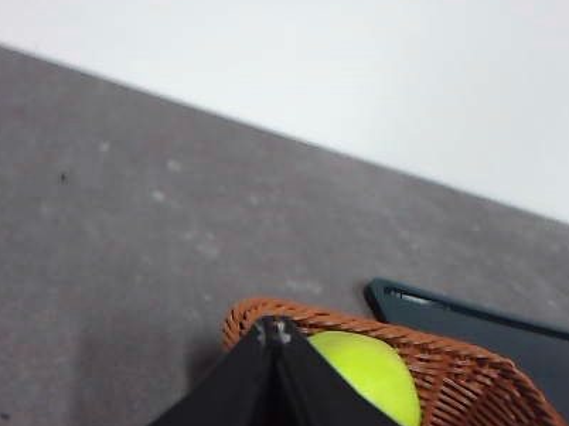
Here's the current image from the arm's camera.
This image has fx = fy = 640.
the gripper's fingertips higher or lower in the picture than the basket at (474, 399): higher
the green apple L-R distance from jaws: 2 inches to the right
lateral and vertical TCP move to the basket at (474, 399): 5 inches to the right, 7 inches down
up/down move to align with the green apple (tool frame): 4 inches down
